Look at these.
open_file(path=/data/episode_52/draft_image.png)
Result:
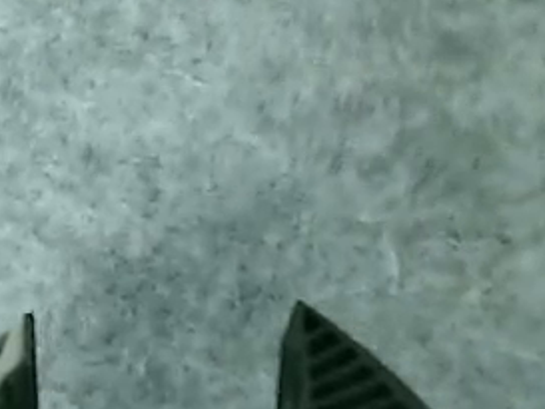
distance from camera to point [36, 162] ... 15 cm.
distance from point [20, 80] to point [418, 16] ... 7 cm.
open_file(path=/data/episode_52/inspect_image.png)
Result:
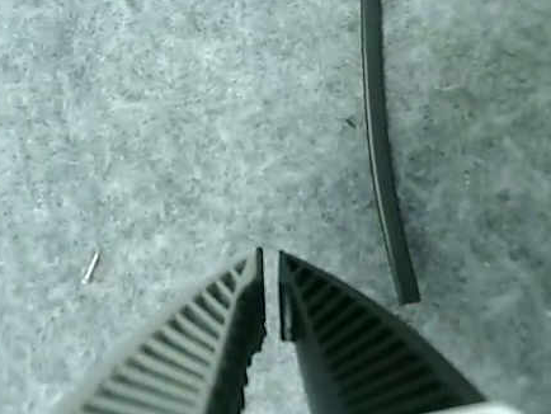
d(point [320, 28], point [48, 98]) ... 9 cm.
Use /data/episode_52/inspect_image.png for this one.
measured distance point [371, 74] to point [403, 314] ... 6 cm.
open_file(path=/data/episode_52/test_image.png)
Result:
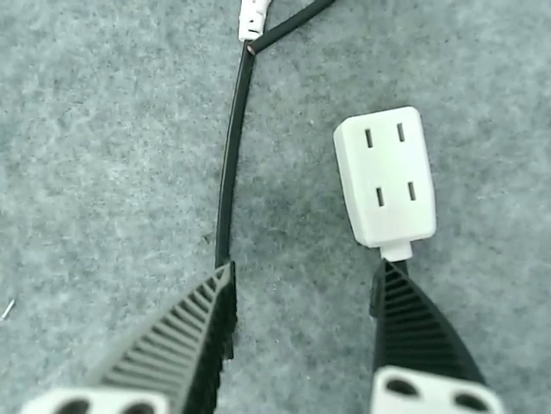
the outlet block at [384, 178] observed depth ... 14 cm.
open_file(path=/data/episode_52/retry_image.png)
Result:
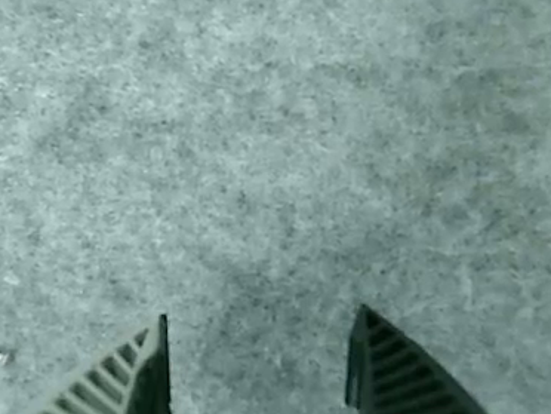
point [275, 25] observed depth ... 16 cm.
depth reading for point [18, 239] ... 15 cm.
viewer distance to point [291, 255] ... 15 cm.
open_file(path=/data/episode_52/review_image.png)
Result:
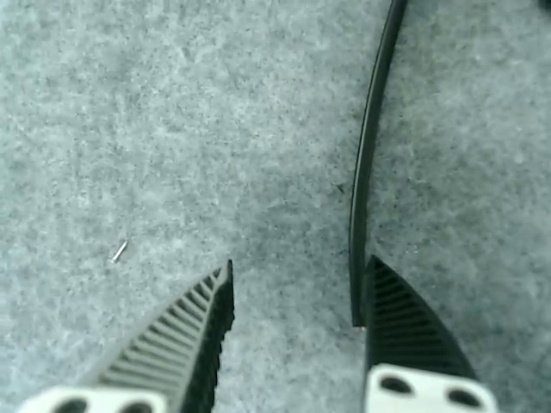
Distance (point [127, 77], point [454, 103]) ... 12 cm.
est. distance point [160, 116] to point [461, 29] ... 11 cm.
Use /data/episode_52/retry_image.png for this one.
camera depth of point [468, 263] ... 16 cm.
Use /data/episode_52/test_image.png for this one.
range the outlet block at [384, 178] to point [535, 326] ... 9 cm.
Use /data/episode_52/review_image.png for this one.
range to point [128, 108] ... 15 cm.
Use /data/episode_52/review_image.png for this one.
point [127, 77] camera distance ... 15 cm.
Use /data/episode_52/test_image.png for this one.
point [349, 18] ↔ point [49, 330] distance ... 18 cm.
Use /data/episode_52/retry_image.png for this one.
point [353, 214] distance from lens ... 16 cm.
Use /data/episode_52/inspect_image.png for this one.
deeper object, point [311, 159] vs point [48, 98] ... Point [48, 98].
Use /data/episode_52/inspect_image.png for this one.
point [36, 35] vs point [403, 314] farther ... Point [36, 35].
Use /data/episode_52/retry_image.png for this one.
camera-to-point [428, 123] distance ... 16 cm.
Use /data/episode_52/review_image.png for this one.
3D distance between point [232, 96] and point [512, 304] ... 13 cm.
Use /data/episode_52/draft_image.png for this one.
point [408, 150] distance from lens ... 16 cm.
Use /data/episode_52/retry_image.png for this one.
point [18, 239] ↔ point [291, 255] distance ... 6 cm.
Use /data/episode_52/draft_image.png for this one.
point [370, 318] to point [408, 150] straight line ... 3 cm.
